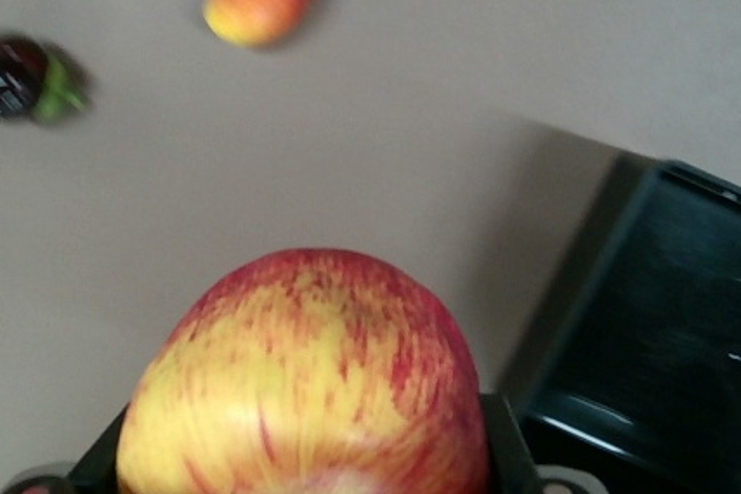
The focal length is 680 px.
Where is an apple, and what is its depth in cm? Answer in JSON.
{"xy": [304, 444], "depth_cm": 10.5}
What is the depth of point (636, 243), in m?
0.50
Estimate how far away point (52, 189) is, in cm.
51.5
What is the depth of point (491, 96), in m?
0.48
